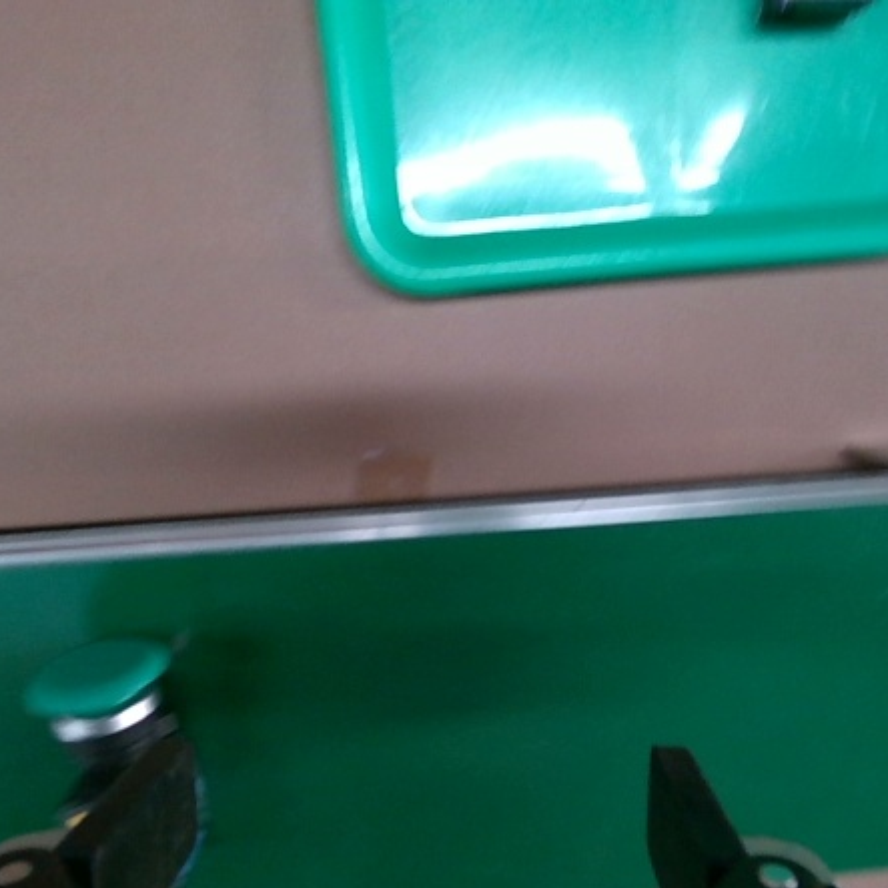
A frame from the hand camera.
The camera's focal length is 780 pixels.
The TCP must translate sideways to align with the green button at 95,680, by 107 millimeters left.
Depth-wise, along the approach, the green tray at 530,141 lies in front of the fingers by 146 millimeters.
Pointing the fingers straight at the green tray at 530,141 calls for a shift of 31 millimeters right and 172 millimeters up.
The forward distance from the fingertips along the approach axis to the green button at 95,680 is 73 millimeters.
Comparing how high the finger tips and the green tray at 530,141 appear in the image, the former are lower.
